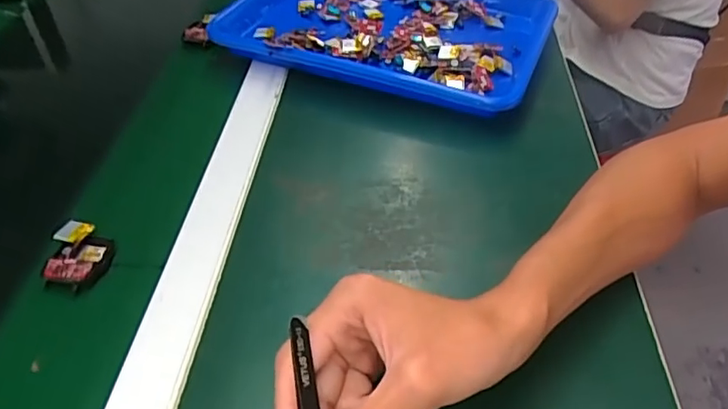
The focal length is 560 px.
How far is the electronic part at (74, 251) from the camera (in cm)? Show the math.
Edges: (94, 225), (74, 291)
Actual size ≈ 5.0 cm
Size in the image = sqrt((94 - 74)^2 + (291 - 225)^2) = 69 px
Depth = focal length * actual size / size in the image = 560 * 5.0 / 69 = 40.6 cm
